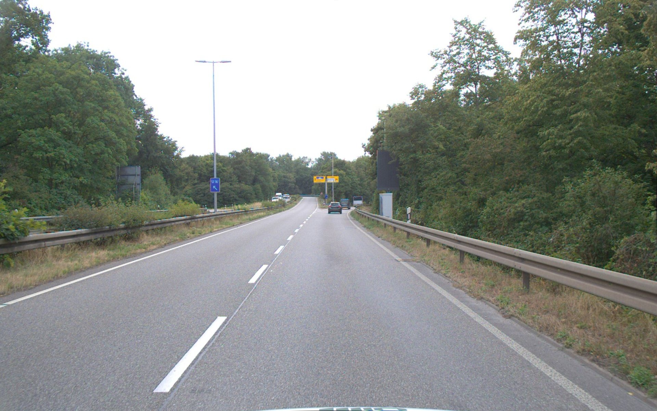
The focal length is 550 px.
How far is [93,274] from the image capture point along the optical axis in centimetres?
1122

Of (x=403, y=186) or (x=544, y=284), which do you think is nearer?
(x=544, y=284)

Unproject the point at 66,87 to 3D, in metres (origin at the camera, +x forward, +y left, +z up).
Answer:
(47.86, 23.17, 9.48)

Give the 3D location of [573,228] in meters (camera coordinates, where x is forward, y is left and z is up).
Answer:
(18.22, -7.89, -0.82)

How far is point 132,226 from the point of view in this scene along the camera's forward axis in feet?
59.2

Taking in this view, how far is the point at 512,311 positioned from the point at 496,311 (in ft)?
0.99

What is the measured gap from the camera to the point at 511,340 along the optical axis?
6.18 meters

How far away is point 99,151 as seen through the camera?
47306 mm

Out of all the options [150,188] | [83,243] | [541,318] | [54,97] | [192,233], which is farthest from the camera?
[150,188]

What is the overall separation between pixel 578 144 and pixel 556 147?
1.46 metres

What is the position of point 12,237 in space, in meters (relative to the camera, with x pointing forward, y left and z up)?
(11.09, 6.46, -0.67)

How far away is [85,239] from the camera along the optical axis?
14.6m

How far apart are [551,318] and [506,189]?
59.5 ft

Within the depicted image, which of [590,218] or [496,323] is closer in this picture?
[496,323]

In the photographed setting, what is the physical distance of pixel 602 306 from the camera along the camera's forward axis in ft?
23.0

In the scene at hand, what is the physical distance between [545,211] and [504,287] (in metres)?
13.5

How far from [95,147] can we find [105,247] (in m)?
34.5

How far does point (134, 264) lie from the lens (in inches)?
509

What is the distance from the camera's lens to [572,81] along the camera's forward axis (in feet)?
84.3

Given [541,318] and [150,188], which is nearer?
[541,318]

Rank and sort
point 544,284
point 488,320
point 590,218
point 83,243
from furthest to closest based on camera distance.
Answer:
point 590,218
point 83,243
point 544,284
point 488,320

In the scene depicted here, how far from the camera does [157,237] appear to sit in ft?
66.8

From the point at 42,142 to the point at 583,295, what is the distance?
4511cm
